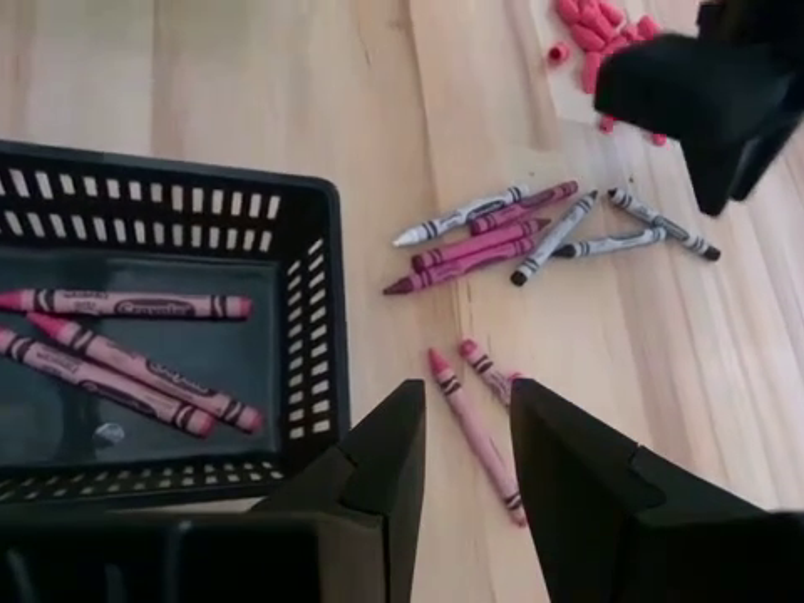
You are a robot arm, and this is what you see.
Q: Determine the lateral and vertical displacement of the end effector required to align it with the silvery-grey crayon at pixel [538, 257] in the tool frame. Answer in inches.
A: right by 2.1in, down by 0.9in
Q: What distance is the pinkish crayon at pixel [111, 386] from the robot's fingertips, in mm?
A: around 152mm
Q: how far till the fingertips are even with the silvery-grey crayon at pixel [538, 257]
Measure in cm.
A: around 19.0cm
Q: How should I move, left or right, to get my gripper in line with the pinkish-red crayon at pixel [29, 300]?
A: left
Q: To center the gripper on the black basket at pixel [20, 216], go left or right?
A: left
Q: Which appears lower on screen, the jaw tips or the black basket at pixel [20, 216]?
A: the jaw tips
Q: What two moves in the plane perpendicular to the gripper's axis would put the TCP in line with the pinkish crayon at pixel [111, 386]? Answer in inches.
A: left by 4.9in, down by 1.6in
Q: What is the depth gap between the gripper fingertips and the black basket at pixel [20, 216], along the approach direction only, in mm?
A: around 95mm
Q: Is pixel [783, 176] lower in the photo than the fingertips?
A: no
